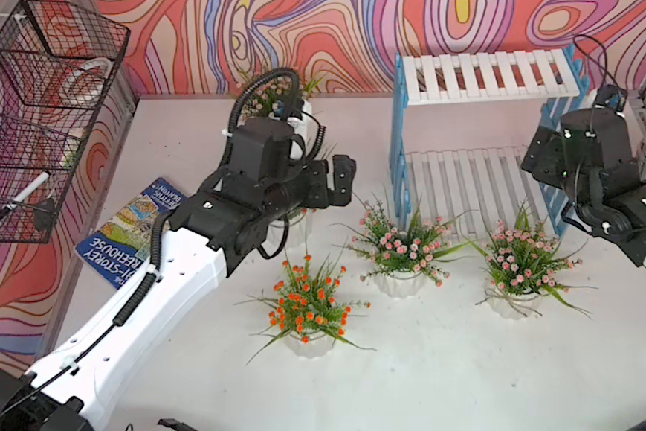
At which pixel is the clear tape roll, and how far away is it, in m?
(85, 78), 0.891 m
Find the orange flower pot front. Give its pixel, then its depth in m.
(303, 314), 0.749 m
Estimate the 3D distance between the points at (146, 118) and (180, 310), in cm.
83.7
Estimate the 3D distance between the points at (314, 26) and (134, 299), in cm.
77.9
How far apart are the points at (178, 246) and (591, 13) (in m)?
0.958
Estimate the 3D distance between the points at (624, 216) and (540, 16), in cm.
68.0
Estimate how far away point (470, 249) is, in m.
0.846
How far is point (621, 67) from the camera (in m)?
1.237
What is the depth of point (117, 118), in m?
1.218
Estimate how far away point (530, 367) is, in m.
0.855
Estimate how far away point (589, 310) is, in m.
0.751
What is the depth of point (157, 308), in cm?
46.9
